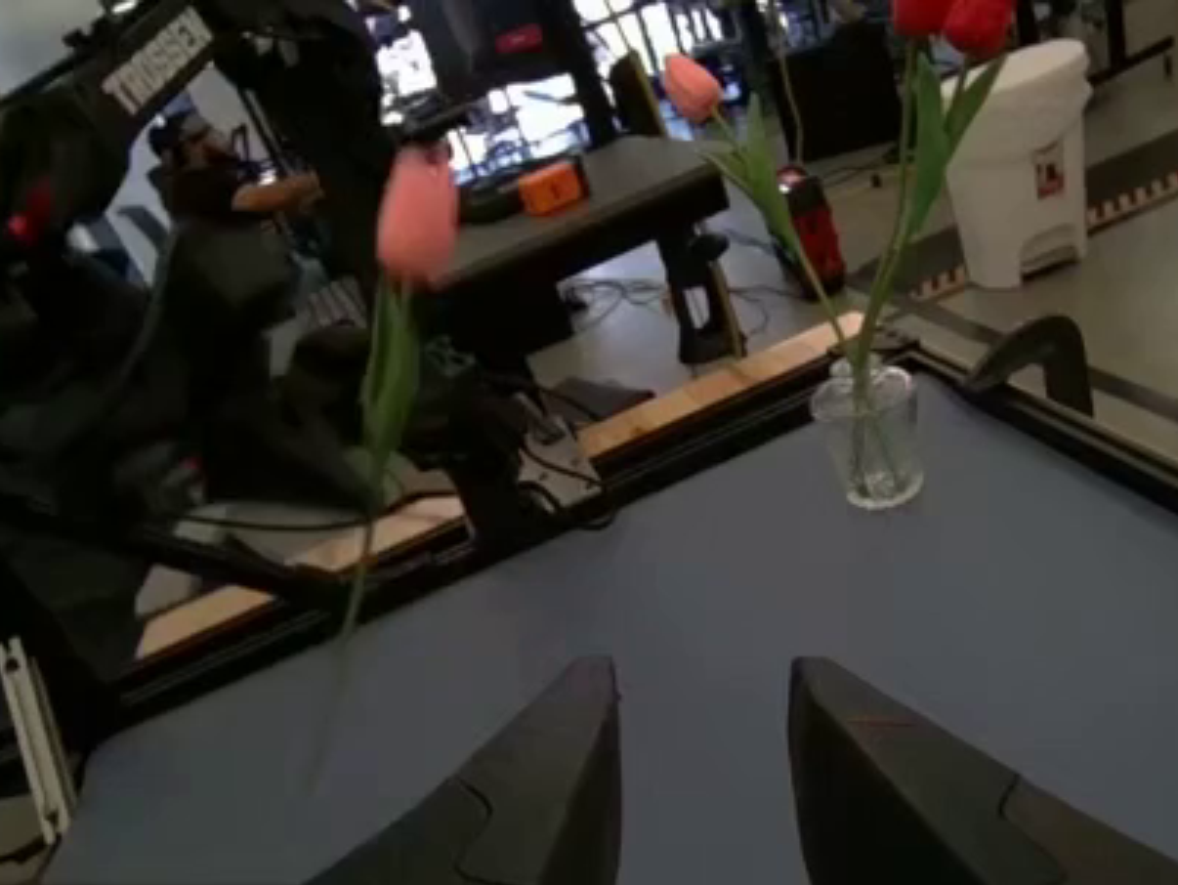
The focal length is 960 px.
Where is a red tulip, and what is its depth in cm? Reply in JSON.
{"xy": [693, 89], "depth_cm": 63.2}
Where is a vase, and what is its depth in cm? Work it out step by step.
Pixel: (868, 420)
Endpoints: (824, 438), (915, 430)
Size in pixels = sqrt((915 - 824)^2 + (438 - 430)^2) = 91 px
Physical size ≈ 6.0 cm
Depth = focal length * physical size / size in pixels = 960 * 6.0 / 91 = 63.3 cm
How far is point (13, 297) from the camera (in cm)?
42.2
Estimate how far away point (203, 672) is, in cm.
74.7
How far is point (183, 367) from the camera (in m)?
0.43
